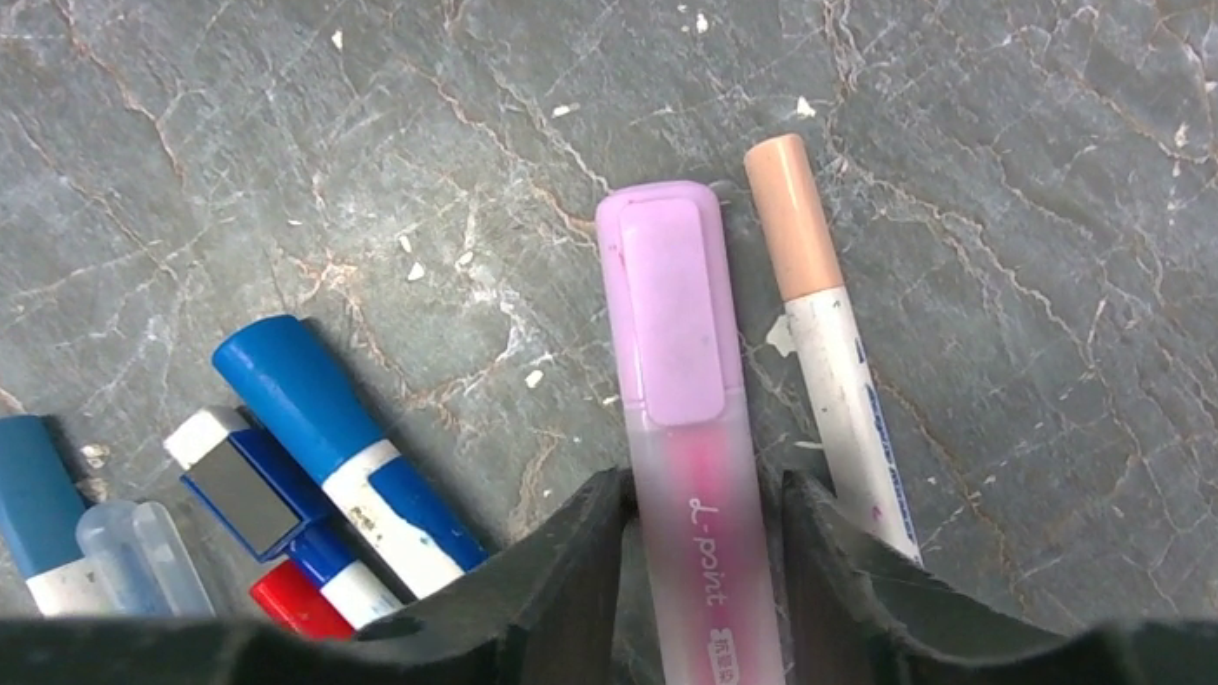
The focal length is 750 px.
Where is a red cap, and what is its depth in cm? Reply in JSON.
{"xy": [285, 593], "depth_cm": 14.4}
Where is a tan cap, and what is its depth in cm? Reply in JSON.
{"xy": [775, 162], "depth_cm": 14.2}
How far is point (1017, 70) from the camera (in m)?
0.15
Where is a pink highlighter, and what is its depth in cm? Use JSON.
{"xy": [659, 223], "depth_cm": 13.6}
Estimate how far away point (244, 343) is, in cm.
13.5
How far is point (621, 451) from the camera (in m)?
0.15
